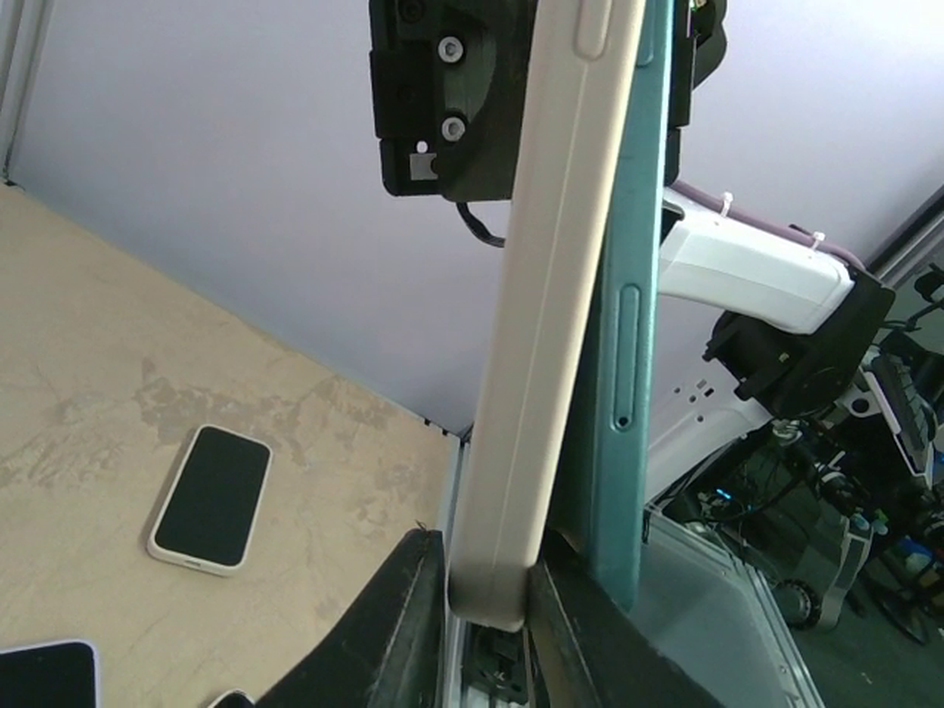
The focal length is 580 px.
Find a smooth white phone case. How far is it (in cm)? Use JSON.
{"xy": [584, 44], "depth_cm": 6.8}
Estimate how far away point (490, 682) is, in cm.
51.7
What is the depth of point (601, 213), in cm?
7.0
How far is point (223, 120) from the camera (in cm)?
69.7
